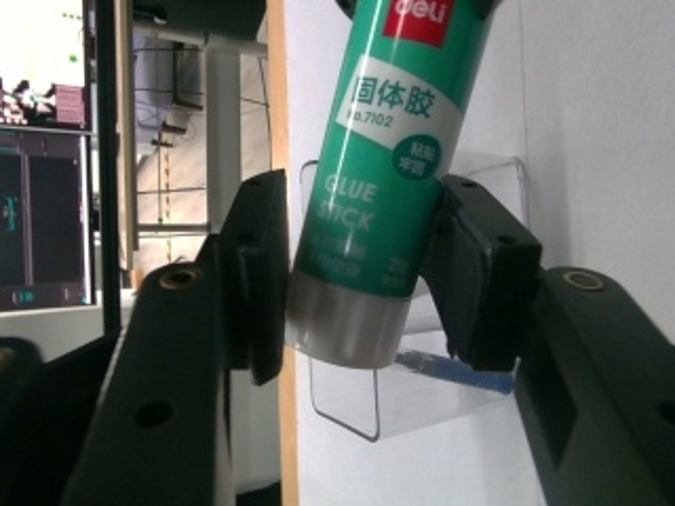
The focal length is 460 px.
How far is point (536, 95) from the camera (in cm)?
23.2
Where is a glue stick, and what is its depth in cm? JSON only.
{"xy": [414, 39], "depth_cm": 7.8}
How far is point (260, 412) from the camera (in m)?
1.65
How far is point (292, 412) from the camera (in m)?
0.55
